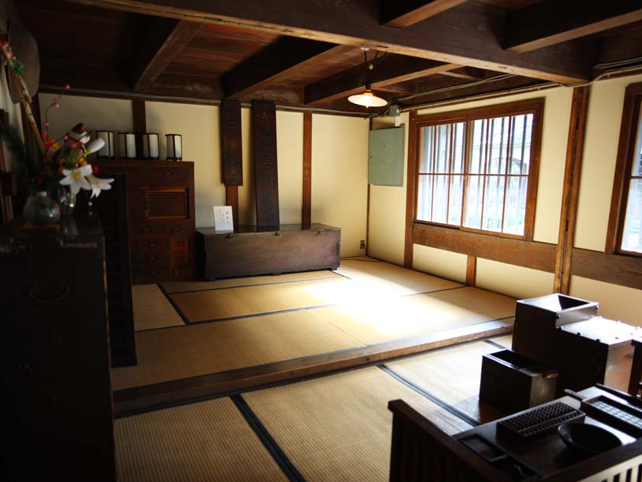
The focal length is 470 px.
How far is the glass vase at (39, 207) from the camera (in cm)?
145.0
